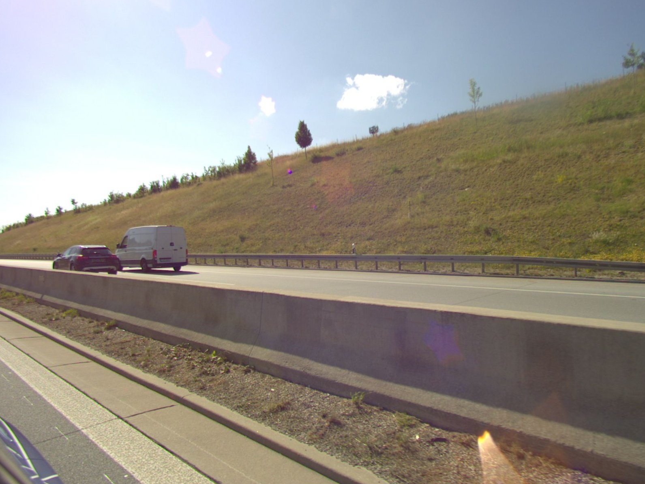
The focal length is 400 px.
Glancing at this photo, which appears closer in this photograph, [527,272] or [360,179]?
[527,272]

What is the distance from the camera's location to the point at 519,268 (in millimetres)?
16181

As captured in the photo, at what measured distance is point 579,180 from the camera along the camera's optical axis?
21.8 meters

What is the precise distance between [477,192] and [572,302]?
17.8 m

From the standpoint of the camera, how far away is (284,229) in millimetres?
33648

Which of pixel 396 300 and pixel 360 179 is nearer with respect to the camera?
pixel 396 300

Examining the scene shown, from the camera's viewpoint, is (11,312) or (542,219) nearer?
(11,312)

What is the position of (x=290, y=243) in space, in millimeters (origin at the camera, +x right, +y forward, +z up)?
(-2358, 29963, -73)

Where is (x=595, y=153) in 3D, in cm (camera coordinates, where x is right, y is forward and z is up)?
(1709, 2470, 541)

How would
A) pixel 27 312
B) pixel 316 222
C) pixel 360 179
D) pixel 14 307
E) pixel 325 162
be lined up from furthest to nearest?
pixel 325 162
pixel 360 179
pixel 316 222
pixel 14 307
pixel 27 312

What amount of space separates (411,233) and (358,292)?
1322 centimetres

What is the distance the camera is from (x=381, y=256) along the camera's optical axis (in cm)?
2245

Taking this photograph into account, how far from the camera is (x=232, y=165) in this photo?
258 feet

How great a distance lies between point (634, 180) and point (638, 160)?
10.1 ft

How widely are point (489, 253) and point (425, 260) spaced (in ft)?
10.3

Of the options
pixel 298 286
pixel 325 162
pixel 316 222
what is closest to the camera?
pixel 298 286

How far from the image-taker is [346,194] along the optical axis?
121ft

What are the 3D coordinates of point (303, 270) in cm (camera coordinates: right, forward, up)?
(-104, 2268, -156)

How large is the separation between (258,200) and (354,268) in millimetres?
29136

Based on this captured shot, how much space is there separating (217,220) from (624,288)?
41137 mm

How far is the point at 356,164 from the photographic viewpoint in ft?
156

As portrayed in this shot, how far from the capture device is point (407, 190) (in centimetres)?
3149

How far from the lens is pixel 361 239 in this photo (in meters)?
25.6
